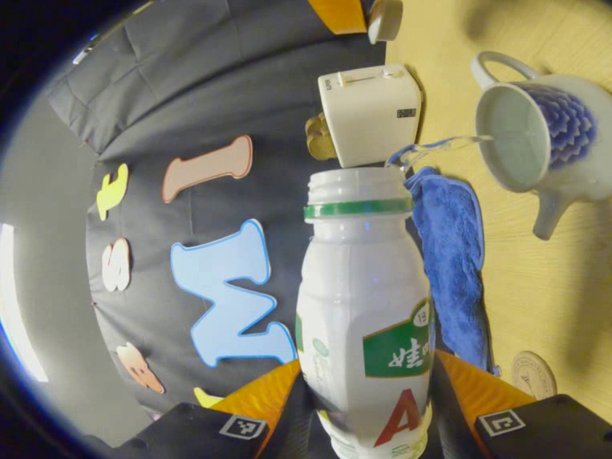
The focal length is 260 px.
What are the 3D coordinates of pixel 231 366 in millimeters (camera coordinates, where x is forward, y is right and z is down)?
(578, -223, 400)

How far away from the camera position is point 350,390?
0.078 metres

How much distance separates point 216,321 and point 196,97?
2.910 ft

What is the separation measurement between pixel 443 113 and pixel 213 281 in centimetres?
64.7

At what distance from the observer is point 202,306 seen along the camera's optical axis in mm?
628

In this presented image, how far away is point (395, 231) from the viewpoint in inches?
3.28

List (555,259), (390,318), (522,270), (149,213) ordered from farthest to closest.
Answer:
(149,213)
(522,270)
(555,259)
(390,318)

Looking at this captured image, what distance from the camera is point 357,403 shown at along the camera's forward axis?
0.077 metres

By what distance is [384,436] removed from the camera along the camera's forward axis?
0.247ft

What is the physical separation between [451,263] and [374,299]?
0.349 meters

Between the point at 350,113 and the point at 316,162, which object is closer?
the point at 350,113

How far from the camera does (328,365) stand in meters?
0.081

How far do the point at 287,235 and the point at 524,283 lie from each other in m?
0.476

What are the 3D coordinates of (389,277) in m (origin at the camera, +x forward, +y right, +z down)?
(0.078, 0.027, 0.018)

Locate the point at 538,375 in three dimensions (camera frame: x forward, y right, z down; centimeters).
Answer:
(14.7, 24.4, 18.7)

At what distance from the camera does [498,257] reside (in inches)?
10.08

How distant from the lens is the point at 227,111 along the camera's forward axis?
73.2 cm

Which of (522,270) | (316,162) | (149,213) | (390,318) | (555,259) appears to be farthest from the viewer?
(149,213)

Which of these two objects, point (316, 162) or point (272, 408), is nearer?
point (272, 408)

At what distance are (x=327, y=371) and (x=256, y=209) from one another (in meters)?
0.566

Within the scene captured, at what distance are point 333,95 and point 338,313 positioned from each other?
398 millimetres

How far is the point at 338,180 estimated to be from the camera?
8.5 cm

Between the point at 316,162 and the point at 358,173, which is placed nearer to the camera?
the point at 358,173
